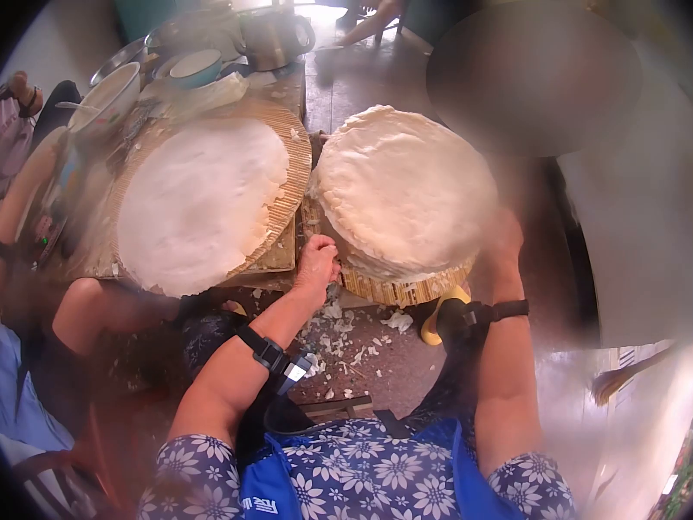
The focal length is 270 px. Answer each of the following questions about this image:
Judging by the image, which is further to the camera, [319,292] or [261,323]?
[319,292]

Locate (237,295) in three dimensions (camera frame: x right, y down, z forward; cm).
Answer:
(-34.9, 11.3, 78.9)

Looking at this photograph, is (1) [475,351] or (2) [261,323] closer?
(2) [261,323]

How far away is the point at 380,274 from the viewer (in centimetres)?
53.6

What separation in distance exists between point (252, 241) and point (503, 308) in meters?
0.39

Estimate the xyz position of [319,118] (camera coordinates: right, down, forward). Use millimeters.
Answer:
(-123, -625, 1051)

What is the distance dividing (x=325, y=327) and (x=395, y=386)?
291 mm

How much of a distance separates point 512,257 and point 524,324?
11.0cm

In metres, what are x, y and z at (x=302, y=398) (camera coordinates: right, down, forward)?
(-0.140, 0.428, 0.733)

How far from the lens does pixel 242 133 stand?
43.0 cm

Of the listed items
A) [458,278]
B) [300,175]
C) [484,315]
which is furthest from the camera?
[458,278]

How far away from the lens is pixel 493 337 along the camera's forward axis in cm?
34.0

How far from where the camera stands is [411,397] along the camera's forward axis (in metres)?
0.75

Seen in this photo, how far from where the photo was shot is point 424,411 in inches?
15.64

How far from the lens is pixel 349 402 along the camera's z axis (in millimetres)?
726

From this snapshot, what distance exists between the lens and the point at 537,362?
31.38 inches

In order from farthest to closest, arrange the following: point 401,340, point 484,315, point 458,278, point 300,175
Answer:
point 401,340, point 458,278, point 300,175, point 484,315

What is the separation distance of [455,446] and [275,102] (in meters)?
0.64

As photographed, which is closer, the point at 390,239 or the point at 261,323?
the point at 261,323

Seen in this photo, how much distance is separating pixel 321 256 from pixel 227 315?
0.53 metres

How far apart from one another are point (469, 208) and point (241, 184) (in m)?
0.43

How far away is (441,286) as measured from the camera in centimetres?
58.0

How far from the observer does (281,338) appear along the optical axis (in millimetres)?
345
